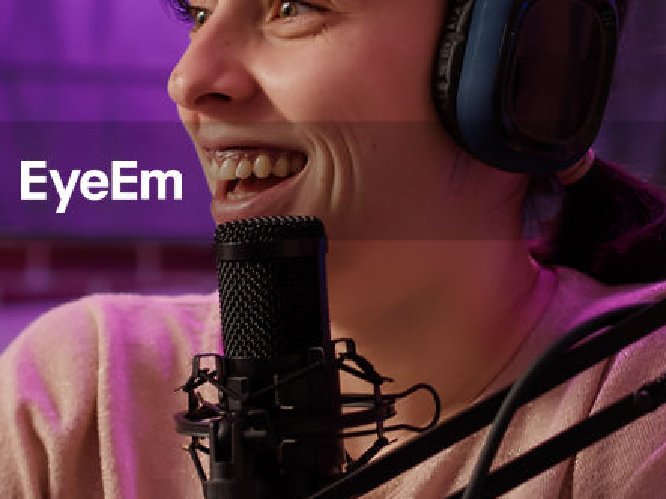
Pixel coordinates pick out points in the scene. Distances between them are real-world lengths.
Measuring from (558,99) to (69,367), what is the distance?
0.38m

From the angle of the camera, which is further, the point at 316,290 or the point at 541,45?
the point at 541,45

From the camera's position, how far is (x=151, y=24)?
11.5ft

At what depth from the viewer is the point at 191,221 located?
76 centimetres

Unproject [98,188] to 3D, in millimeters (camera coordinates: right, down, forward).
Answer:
(-101, -26, 700)

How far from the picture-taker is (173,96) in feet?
2.74

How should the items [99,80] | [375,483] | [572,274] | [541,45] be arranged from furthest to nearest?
[99,80]
[572,274]
[541,45]
[375,483]

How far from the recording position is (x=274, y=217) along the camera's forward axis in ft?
2.37

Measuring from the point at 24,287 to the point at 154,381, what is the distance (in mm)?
2766

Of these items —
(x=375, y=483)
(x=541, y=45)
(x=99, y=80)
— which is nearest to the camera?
(x=375, y=483)

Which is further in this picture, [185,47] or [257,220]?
[185,47]

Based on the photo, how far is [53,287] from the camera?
3.74 meters

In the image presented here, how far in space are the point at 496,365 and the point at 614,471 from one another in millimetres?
122

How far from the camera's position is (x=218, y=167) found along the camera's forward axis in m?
0.85

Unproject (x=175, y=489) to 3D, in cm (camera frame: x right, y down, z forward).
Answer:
(-10, 15, 102)

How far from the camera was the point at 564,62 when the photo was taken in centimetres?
84

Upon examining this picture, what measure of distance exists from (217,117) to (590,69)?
0.64ft

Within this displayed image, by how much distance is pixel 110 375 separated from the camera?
3.39 feet

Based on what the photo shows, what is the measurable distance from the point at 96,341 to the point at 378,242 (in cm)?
25

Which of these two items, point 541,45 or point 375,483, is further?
point 541,45

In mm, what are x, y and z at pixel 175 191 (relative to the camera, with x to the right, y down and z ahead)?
(-70, -26, 716)

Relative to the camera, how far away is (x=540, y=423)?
3.21 ft

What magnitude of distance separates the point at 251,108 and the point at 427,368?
22 centimetres
